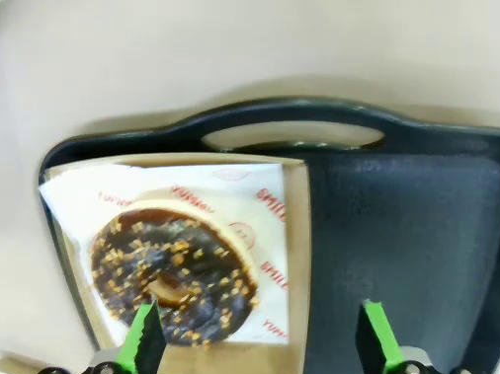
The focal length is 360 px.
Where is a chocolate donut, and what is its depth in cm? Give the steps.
Location: (174, 275)
Edges: (94, 242), (251, 310)
Span in the image = √((251 - 94)² + (310 - 242)²) = 171 px
Physical span ≈ 9.0 cm
Distance from the camera = focal length · physical span / span in the image = 360 · 9.0 / 171 = 18.9 cm
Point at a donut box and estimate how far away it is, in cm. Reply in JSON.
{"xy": [296, 265], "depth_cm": 17.5}
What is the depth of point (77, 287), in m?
0.196
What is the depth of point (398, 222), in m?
0.184
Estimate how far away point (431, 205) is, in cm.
17.8
